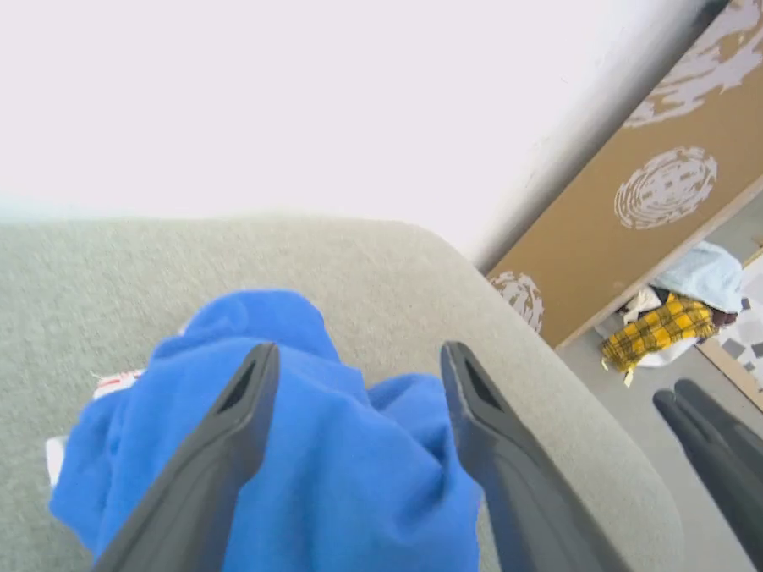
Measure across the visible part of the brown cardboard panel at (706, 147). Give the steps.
Actual span: about 23.4 cm
Endpoints: (656, 90), (744, 190)
Apparent span = sqrt((744 - 656)^2 + (190 - 90)^2) = 133 px
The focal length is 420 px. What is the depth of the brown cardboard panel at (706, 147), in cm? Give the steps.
Distance from the camera = focal length * actual span / apparent span = 420 * 23.4 / 133 = 73.9 cm
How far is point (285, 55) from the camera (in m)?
0.400
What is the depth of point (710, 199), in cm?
71.5
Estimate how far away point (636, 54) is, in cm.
72.1
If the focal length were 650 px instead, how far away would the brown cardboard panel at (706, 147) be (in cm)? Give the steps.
Distance from the camera = focal length * actual span / apparent span = 650 * 23.4 / 133 = 114.4 cm
